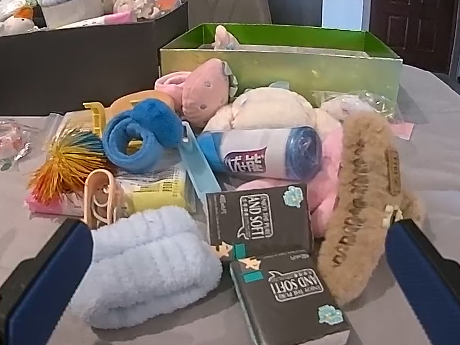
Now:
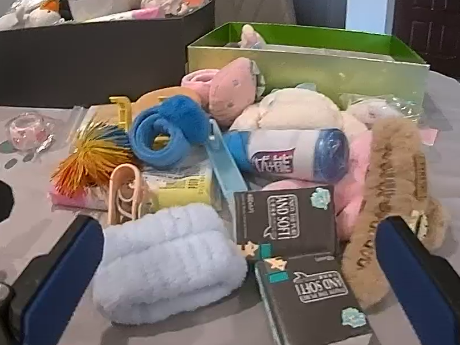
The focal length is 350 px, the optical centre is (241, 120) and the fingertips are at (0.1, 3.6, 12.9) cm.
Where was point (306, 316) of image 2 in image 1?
[283, 314]
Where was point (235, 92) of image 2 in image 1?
[207, 93]
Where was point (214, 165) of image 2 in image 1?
[187, 167]
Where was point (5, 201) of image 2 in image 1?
out of view
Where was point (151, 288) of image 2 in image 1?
[126, 292]
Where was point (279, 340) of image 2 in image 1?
[256, 339]
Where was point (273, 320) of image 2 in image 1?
[249, 320]
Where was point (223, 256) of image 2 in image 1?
[197, 257]
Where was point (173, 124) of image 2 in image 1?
[145, 127]
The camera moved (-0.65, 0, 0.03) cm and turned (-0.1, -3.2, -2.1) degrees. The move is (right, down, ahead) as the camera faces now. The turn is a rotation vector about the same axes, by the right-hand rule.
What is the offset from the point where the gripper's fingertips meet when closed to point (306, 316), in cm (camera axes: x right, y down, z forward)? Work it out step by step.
In image 1: (283, 314)
Lens distortion: too large to triangulate
Depth by eye ≈ 14.5 cm
Right of the camera ≈ 3.1 cm
Down from the camera ≈ 9.3 cm
From the fingertips = (right, down, depth) - fingertips = (3.1, 9.3, 14.5) - (0.1, 3.6, 12.9) = (3.0, 5.7, 1.6) cm
Between the fingers? no
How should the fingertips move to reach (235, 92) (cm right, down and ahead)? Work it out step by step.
In image 1: (207, 93)
Lens distortion: small
With the camera's turn undone = (207, 93) rotated by (0.1, 3.2, 2.1) degrees = (228, 92)
Shift in x = 228 - 235 = -7 px, too small to triangulate
Depth by eye ≈ 32.3 cm
Right of the camera = (x - centre x) · depth / focal length = (235 - 241) · 32.3 / 350 = -0.6 cm
Down from the camera = (y - centre y) · depth / focal length = (92 - 120) · 32.3 / 350 = -2.6 cm
From the fingertips = (right, down, depth) - fingertips = (-0.6, -2.6, 32.3) - (0.1, 3.6, 12.9) = (-0.7, -6.2, 19.4) cm
Between the fingers? no
